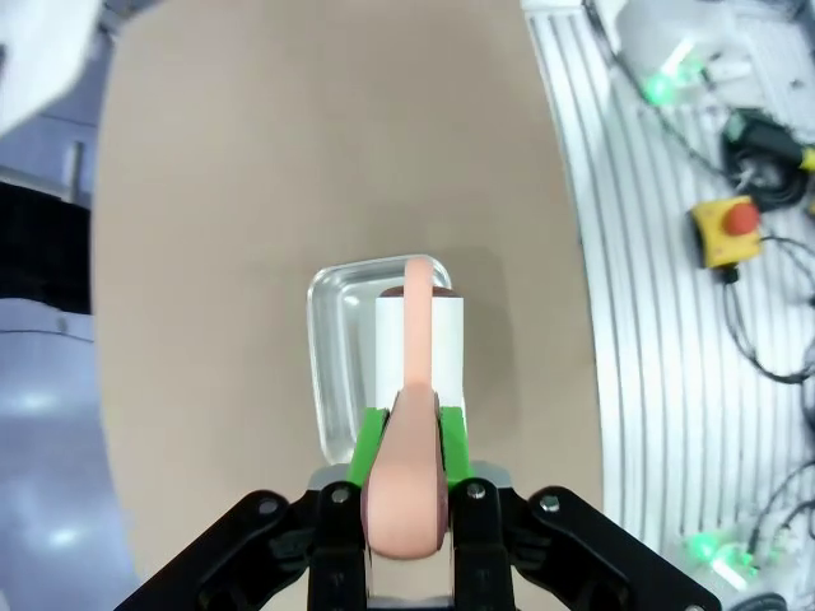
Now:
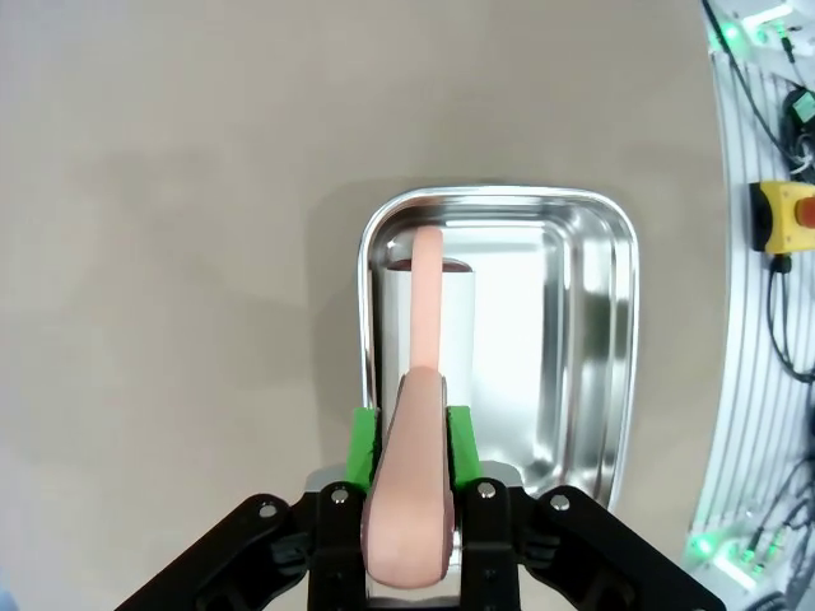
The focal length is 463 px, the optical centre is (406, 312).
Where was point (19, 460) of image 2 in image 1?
[149, 431]
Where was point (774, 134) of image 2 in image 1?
[715, 161]
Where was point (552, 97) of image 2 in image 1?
[430, 198]
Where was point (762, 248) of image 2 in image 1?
[704, 265]
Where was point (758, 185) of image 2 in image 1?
[693, 210]
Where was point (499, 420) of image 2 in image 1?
hidden
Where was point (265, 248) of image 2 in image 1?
[284, 304]
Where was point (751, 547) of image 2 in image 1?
[750, 551]
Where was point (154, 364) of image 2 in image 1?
[231, 367]
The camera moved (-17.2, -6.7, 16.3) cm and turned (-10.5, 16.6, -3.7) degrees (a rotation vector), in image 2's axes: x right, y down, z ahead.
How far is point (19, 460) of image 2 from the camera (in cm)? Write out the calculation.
In image 1: (149, 431)
Lens distortion: too large to triangulate
Depth ~ 23.1 cm
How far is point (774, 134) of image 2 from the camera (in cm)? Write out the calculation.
In image 1: (715, 161)
Lens distortion: too large to triangulate
Depth ~ 40.8 cm
